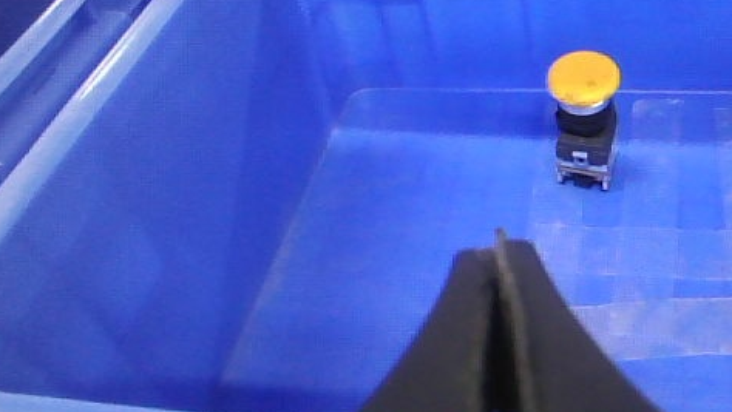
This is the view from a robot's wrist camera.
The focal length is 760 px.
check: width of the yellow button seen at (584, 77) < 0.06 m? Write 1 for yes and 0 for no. 1
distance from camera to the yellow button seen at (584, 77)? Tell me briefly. About 0.396 m from the camera.
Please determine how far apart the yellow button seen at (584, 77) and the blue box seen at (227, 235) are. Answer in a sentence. The distance is about 0.198 m.
